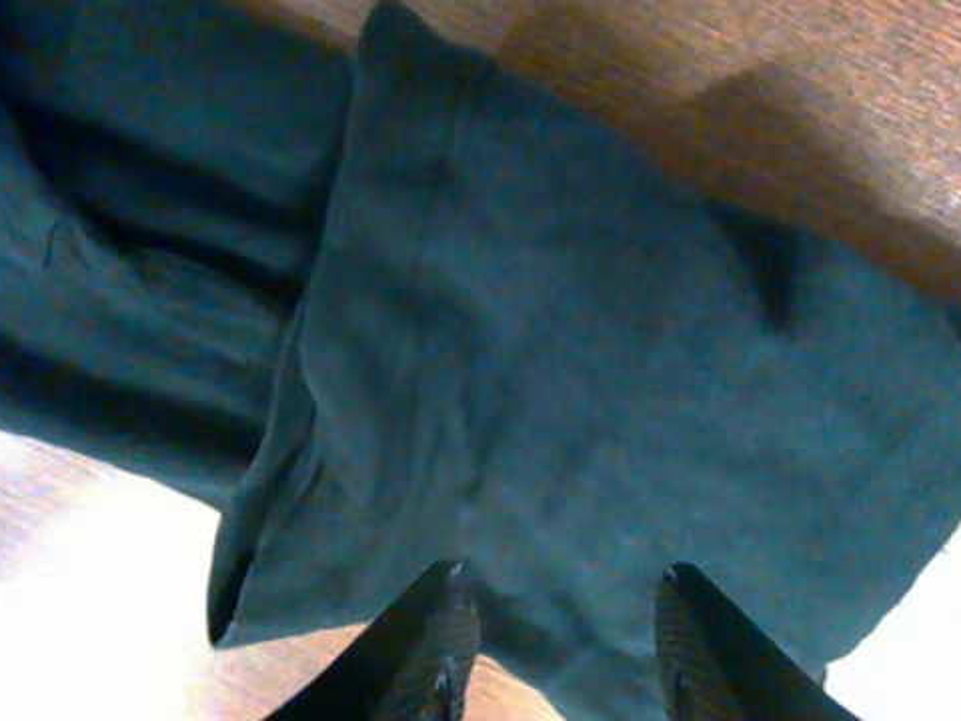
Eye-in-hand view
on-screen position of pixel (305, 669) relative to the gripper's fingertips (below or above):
below
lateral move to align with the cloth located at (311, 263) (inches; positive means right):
-2.6
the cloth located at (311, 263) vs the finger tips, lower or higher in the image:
higher
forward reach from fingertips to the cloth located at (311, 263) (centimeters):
9.1
